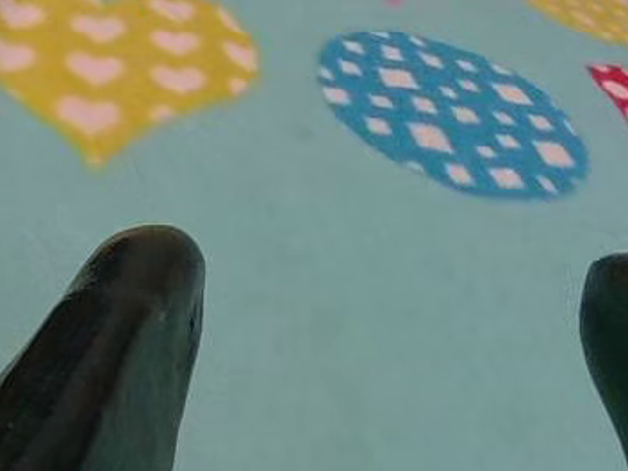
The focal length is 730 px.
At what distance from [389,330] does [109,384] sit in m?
0.153

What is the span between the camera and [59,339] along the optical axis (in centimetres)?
7.1

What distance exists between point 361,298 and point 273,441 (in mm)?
59

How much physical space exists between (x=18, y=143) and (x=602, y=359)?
191 millimetres

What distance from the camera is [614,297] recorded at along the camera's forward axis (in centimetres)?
9.2

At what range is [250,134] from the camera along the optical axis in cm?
26.9

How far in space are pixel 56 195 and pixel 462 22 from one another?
0.282 meters

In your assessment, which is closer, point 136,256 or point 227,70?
point 136,256

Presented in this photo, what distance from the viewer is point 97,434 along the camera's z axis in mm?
63

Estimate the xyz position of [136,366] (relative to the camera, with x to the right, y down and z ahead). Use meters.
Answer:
(-0.017, 0.013, 0.072)

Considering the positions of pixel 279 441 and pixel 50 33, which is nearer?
pixel 279 441

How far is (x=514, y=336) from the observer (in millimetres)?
227

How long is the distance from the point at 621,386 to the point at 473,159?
0.722 ft

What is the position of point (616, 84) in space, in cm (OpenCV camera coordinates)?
(17.8, -8.9, 41.6)

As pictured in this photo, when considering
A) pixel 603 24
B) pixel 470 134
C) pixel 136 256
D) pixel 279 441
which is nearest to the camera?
pixel 136 256

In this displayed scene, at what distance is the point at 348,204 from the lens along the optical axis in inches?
10.02

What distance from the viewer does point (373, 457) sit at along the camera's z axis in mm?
179

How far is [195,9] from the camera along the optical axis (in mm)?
330

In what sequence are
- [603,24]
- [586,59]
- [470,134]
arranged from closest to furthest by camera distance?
[470,134] < [586,59] < [603,24]

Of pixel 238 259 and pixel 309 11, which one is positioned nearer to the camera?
pixel 238 259

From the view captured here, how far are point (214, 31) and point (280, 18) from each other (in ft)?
0.142

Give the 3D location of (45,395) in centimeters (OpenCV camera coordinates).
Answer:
(-2.3, 1.4, 6.4)

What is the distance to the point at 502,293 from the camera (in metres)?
0.240
